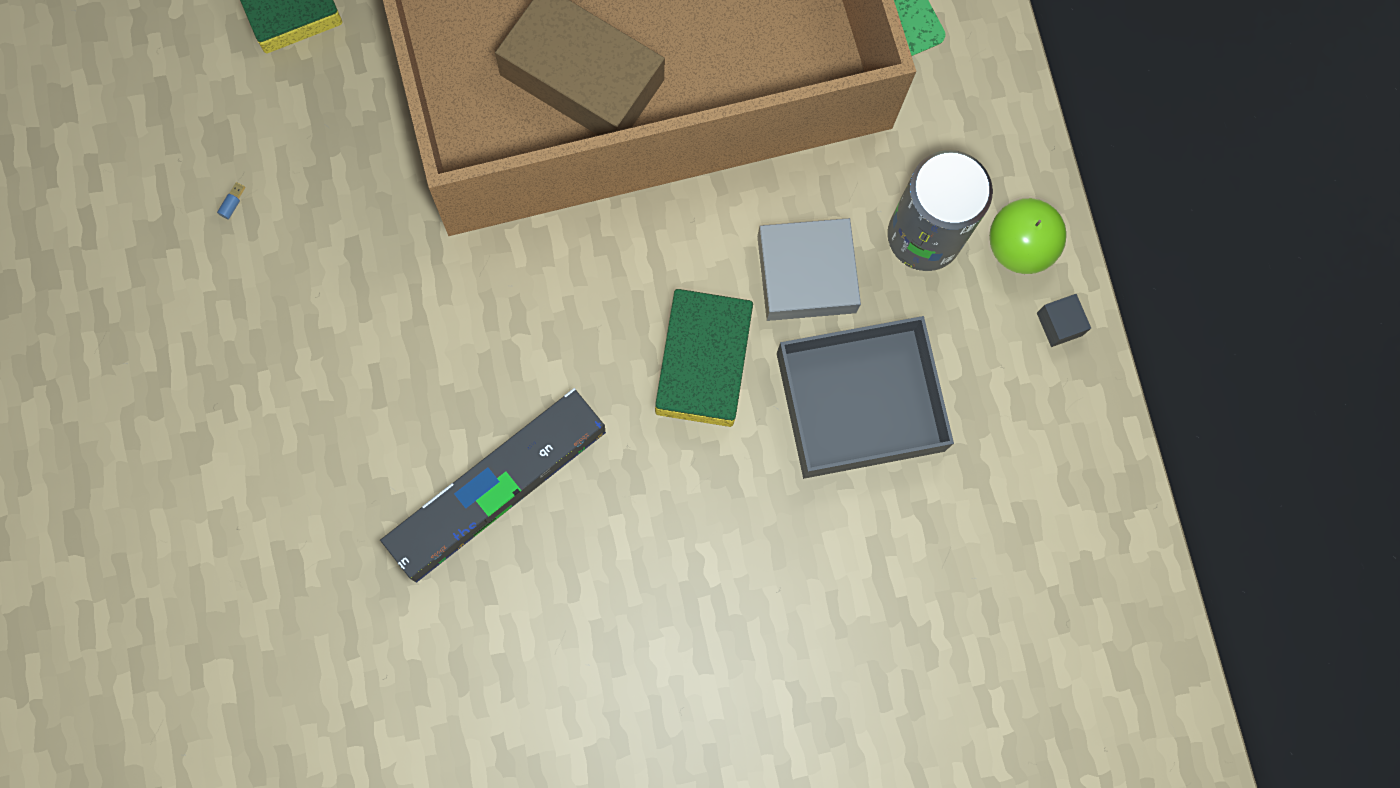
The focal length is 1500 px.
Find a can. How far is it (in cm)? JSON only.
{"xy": [939, 210], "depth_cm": 118.0}
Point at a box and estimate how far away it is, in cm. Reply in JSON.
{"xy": [493, 486], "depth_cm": 120.5}
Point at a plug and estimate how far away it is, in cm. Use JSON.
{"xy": [231, 201], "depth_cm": 127.5}
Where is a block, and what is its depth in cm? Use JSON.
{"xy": [1063, 320], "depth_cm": 126.4}
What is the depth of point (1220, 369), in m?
1.96
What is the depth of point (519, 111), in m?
1.31
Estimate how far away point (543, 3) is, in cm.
128.2
